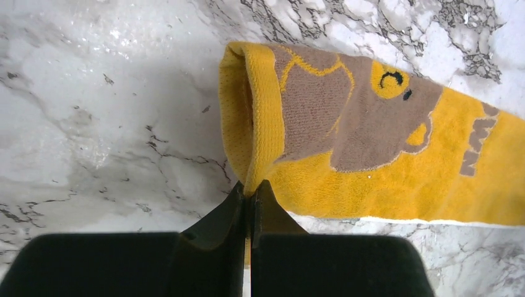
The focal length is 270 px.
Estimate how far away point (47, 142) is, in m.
0.142
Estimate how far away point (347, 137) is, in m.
0.199
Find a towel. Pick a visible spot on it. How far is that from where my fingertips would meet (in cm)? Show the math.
Where the fingertips would meet: at (251, 185), depth ≈ 14.9 cm
Towel: at (371, 143), depth ≈ 21.4 cm
Ahead = object depth − fingertip depth = 21.4 − 14.9 = 6.5 cm
Right of the fingertips ≈ 9.2 cm
Down from the fingertips ≈ -2.5 cm
Straight-line distance = √(ahead² + right² + down²) = √(6.5² + 9.2² + (-2.5)²) = 11.5 cm
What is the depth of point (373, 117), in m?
0.207
